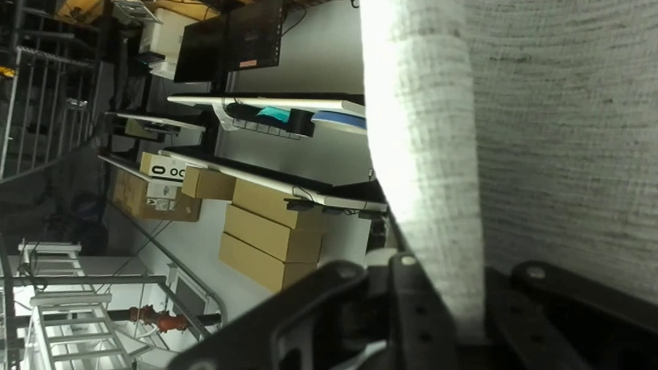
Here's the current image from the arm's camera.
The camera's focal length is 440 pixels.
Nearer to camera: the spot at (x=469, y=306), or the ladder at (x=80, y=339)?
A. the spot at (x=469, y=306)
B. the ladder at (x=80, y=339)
A
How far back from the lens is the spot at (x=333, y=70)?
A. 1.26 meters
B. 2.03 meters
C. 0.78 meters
B
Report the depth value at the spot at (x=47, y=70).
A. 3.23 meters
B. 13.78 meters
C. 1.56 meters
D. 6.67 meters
A
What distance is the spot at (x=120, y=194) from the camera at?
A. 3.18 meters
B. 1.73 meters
A
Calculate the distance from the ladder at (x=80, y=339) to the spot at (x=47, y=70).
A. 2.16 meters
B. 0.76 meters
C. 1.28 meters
A
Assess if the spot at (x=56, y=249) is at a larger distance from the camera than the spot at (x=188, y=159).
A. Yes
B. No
A
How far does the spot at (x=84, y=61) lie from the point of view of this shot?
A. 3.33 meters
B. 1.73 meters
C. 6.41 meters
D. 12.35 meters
A
